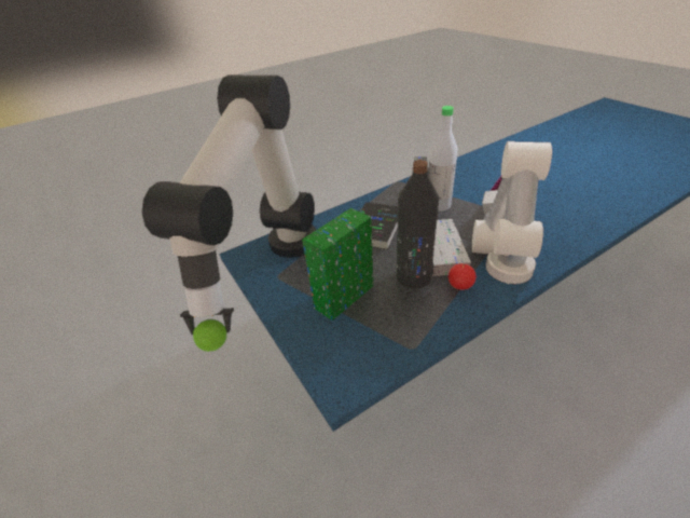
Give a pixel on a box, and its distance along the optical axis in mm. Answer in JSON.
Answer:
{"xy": [340, 262], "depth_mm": 831}

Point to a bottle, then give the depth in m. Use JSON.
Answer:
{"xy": [416, 228], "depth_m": 0.849}

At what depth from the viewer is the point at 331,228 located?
0.826m

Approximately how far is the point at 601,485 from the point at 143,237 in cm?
236.4

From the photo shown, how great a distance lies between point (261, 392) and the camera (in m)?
1.465

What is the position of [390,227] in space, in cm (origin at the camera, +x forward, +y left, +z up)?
(112.2, -13.0, 9.0)

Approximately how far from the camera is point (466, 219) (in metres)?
1.171

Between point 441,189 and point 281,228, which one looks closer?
point 281,228

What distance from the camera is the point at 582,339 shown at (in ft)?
5.072

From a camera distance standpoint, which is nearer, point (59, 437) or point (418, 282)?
point (418, 282)

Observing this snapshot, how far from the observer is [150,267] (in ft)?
6.833

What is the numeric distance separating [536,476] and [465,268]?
0.741 meters

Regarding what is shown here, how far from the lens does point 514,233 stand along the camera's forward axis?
89.2 centimetres

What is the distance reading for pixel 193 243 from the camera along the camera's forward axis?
69.8 cm

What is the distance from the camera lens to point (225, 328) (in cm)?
78.3

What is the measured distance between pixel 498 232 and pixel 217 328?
65.4 centimetres

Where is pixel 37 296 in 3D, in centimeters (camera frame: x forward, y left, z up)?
(196.7, 153.4, -18.5)

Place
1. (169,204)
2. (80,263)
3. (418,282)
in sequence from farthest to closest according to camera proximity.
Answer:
(80,263), (418,282), (169,204)

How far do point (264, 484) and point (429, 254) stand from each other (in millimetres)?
889
